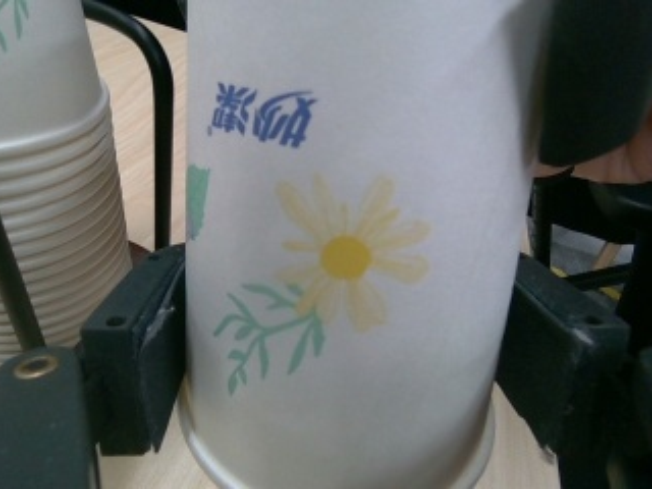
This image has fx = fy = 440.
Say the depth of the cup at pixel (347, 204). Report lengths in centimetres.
5 cm
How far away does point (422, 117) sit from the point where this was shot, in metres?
0.05 m
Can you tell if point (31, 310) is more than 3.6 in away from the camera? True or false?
true
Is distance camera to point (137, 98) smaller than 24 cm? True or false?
false
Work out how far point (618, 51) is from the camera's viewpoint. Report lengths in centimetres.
4 cm
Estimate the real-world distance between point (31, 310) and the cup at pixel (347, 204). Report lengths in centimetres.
11 cm
